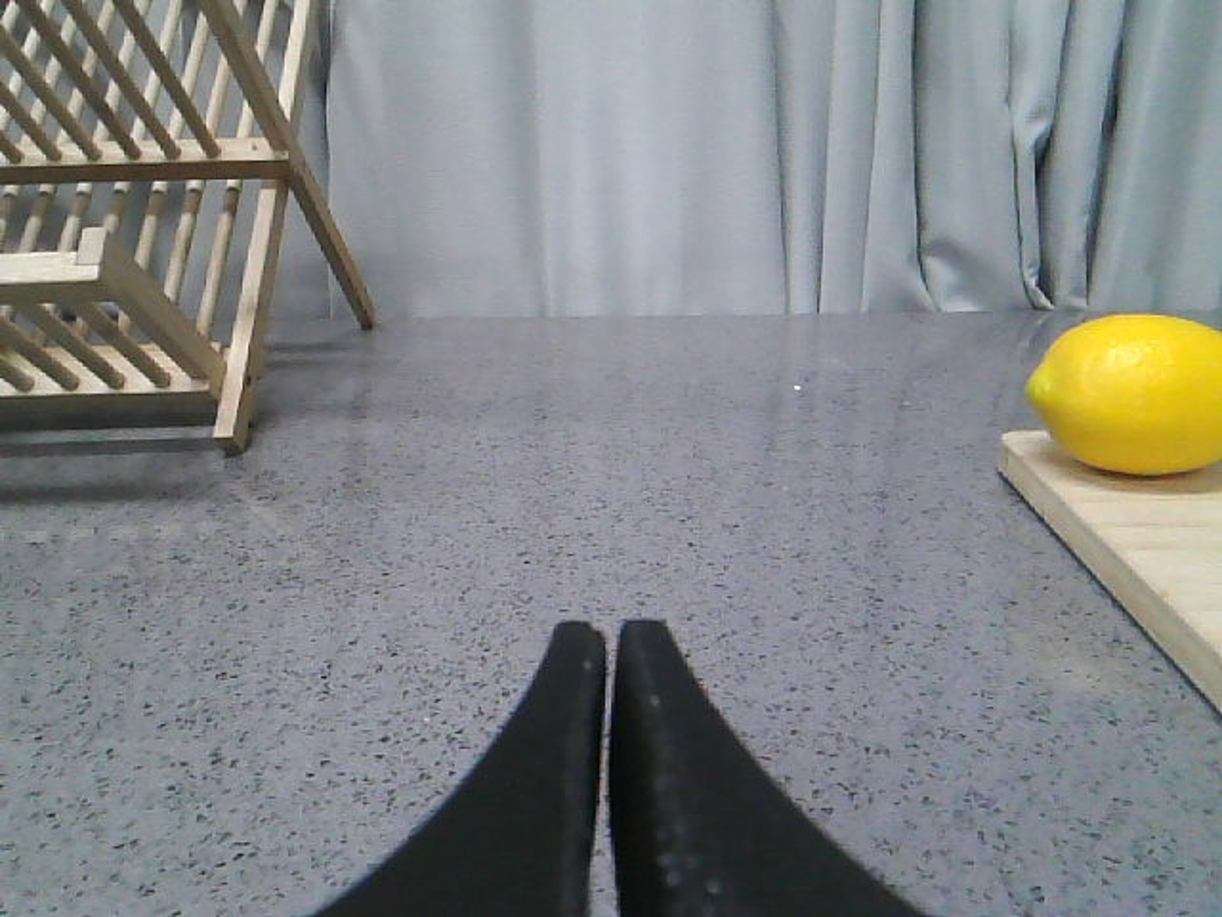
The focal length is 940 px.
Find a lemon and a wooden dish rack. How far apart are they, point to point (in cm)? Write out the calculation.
Lemon: at (1127, 390), depth ~ 35.5 cm
Wooden dish rack: at (146, 106), depth ~ 50.6 cm
Gap across the image ~ 46.8 cm
Depth gap = 50.6 - 35.5 = 15.1 cm
Distance = sqrt(gap across the image**2 + depth gap**2) = sqrt(46.8**2 + 15.1**2) = 49.2 cm
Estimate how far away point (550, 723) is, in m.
0.084
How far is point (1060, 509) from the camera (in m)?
0.371
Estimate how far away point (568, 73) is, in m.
0.742
